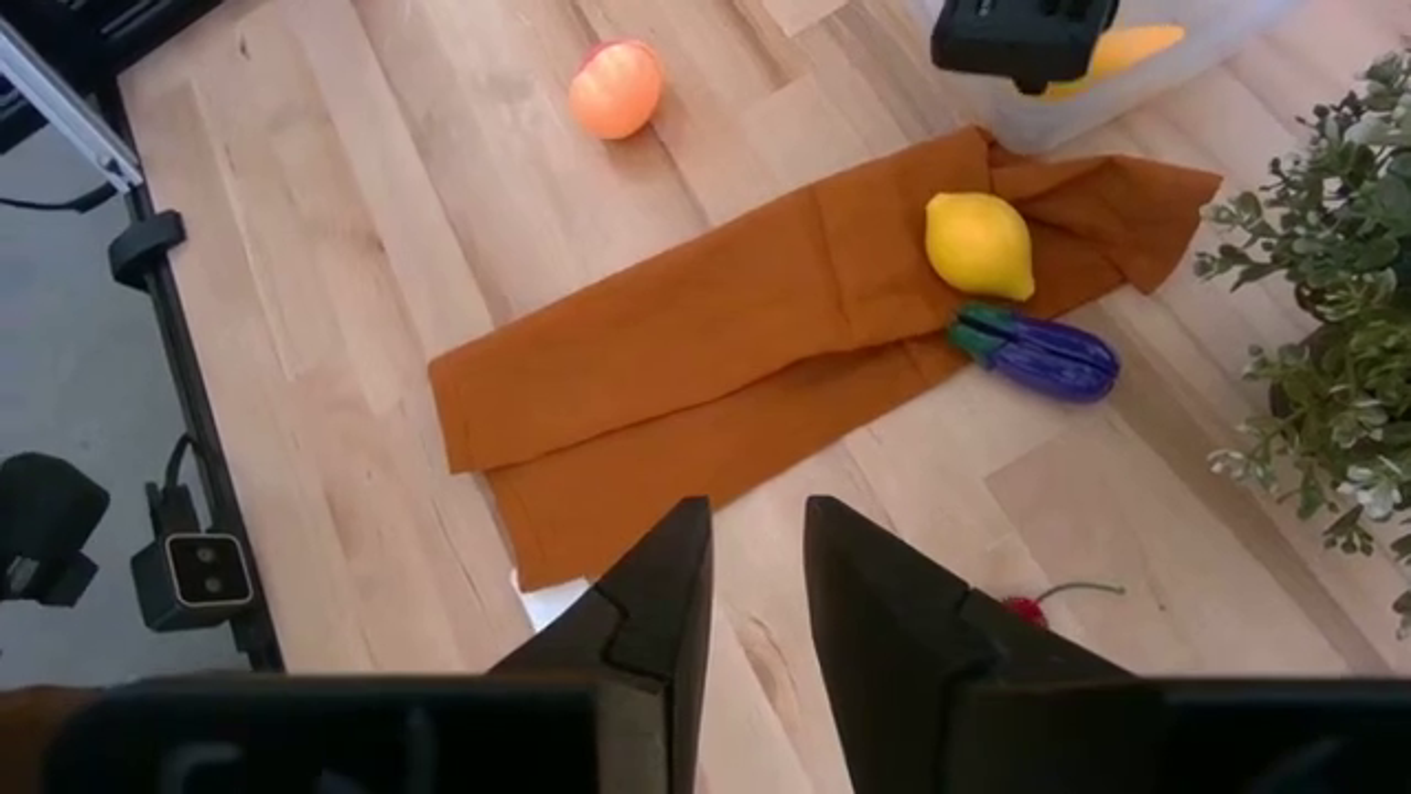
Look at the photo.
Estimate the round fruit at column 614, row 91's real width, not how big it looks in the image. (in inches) 1.8 inches
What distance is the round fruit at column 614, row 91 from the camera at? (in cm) 39.1 centimeters
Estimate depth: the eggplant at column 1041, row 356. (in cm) 32.1 centimeters
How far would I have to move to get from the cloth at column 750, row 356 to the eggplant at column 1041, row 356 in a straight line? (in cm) 13.6 centimeters
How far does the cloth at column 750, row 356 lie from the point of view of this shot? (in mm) 367 millimeters
